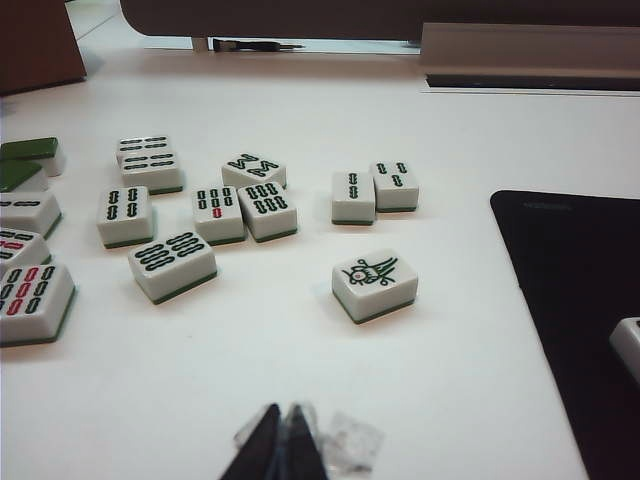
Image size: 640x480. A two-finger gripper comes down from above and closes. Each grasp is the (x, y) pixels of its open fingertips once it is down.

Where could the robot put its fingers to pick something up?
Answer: [[322, 316], [420, 273]]

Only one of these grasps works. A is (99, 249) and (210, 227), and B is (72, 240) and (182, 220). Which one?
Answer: B

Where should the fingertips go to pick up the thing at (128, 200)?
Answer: [[87, 228], [170, 216]]

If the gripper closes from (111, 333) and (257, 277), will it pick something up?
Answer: No

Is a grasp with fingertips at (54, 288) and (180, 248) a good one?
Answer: No

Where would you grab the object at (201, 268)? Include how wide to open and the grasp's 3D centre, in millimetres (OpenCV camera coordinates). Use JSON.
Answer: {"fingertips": [[110, 290], [232, 253]], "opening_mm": 77, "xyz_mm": [-98, 19, 291]}

